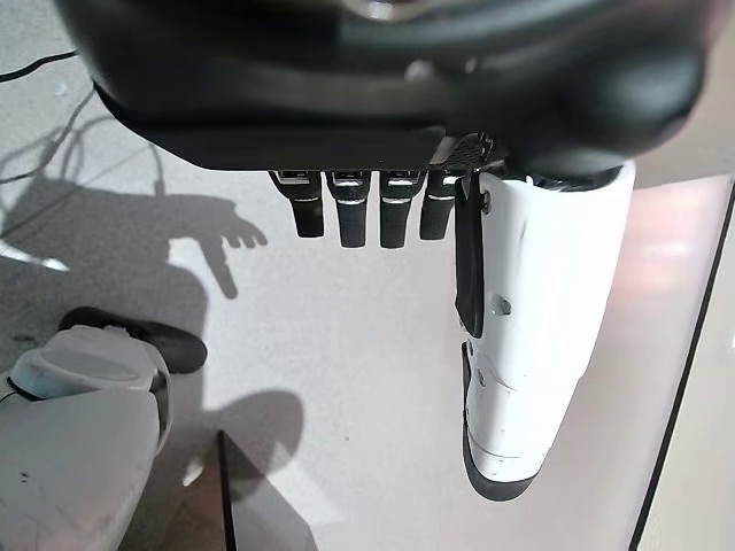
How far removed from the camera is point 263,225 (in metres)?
0.612

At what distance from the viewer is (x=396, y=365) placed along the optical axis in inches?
30.95

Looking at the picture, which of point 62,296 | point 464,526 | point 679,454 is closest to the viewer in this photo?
point 62,296

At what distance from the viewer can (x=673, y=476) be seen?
1289 millimetres

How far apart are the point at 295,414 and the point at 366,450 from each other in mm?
189

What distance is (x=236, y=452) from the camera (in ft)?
1.949

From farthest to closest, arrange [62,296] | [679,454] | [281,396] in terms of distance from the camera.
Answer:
[679,454]
[281,396]
[62,296]

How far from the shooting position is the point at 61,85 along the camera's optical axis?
0.473 metres

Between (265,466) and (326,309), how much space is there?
281mm

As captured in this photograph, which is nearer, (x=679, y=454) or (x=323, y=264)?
(x=323, y=264)

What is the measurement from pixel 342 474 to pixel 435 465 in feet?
0.825

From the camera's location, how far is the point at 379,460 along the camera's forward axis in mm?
767

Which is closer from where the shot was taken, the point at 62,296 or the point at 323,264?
the point at 62,296

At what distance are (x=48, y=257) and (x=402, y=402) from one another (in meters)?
0.649

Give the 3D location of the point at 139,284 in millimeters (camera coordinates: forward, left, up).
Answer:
(515, 329, -21)

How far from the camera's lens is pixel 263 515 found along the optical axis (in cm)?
61.9

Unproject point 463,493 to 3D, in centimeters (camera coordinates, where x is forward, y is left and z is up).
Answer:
(90.9, -21.2, -55.1)

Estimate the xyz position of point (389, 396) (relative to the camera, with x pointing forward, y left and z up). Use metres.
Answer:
(0.781, -0.027, -0.269)

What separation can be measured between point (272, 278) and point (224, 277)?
0.077 meters

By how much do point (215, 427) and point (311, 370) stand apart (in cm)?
17.7

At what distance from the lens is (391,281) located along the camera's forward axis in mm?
760

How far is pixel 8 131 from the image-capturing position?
0.445m
